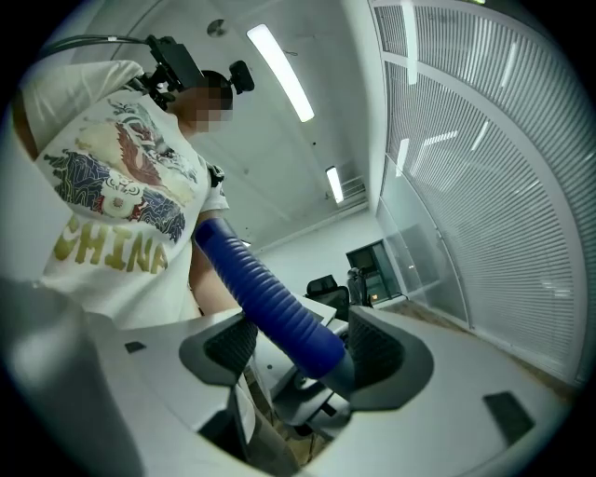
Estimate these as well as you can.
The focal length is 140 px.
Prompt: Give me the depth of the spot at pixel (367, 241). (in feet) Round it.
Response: 14 feet

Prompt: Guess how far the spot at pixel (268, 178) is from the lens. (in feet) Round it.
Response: 11 feet

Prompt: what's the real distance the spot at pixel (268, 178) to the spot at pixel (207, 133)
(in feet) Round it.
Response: 6 feet

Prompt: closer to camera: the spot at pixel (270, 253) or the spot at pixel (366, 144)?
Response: The spot at pixel (366, 144)

